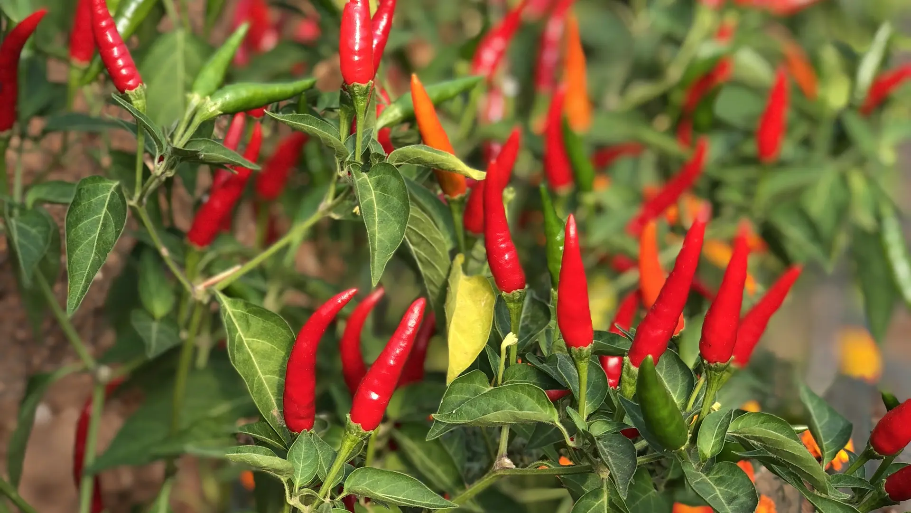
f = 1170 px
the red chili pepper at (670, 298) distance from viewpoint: 14.7 inches.
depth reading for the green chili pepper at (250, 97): 16.0 inches.
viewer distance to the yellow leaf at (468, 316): 15.4 inches.
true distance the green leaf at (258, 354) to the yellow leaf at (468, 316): 3.0 inches.
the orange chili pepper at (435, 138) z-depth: 16.7 inches.
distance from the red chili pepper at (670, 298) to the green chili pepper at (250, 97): 6.3 inches.
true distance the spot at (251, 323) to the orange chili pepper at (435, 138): 3.7 inches.
